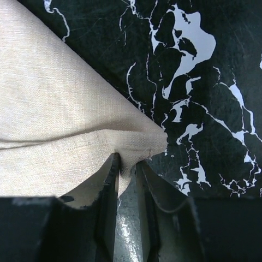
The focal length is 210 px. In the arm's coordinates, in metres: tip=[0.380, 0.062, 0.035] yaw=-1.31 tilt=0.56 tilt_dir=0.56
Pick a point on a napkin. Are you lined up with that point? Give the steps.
Napkin: pixel (33, 98)
Spot straight below the gripper: (126, 158)
Error right in the picture ≈ -0.069 m
Error up in the picture ≈ 0.041 m
Picture right, in the arm's axes = (cos(yaw), sin(yaw)) = (cos(-1.31), sin(-1.31)) = (0.258, -0.966)
Picture up, in the arm's axes = (-sin(yaw), cos(yaw)) = (0.966, 0.258)
Move = error right · picture right + error up · picture up = -0.069 · (0.258, -0.966) + 0.041 · (0.966, 0.258) = (0.022, 0.077) m
New position = tip + move = (0.380, 0.062) + (0.022, 0.077) = (0.402, 0.139) m
Length of the move = √(0.022² + 0.077²) = 0.080 m
Lined up (within 0.02 m)? 0.080 ≥ 0.02, so no
